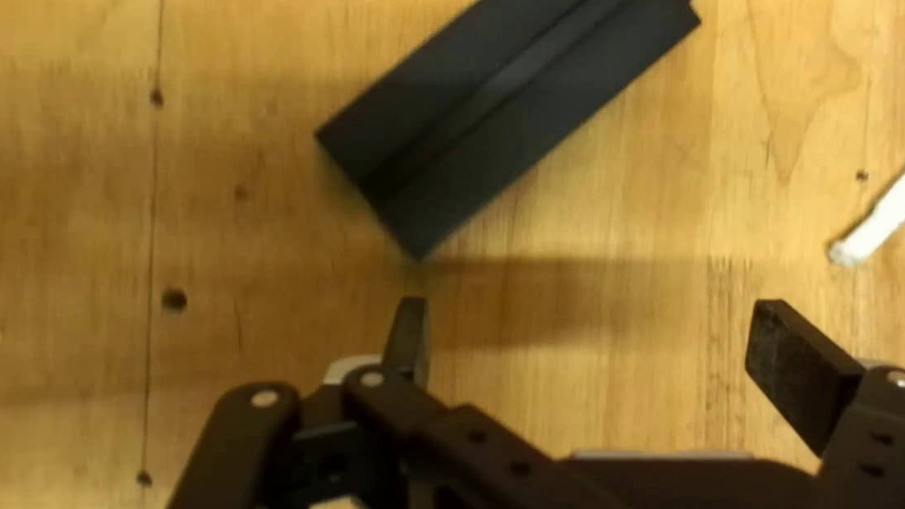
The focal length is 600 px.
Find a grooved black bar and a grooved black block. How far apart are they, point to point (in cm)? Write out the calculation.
Grooved black bar: at (459, 58), depth ≈ 24.1 cm
Grooved black block: at (521, 69), depth ≈ 24.3 cm
Offset in the image plane ≈ 2.5 cm
Depth offset = 24.3 − 24.1 = 0.2 cm
Distance = √(offset in the image plane² + depth offset²) = √(2.5² + 0.2²) = 2.5 cm
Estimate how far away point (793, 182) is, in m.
0.27
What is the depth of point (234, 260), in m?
0.24
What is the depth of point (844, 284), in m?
0.28
